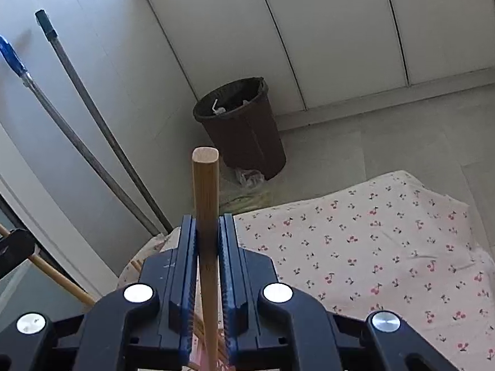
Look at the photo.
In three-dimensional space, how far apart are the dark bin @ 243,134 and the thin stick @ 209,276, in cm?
Just about 96.0 cm.
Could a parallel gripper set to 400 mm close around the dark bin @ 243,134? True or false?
true
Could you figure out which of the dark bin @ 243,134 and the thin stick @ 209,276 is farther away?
It would be the dark bin.
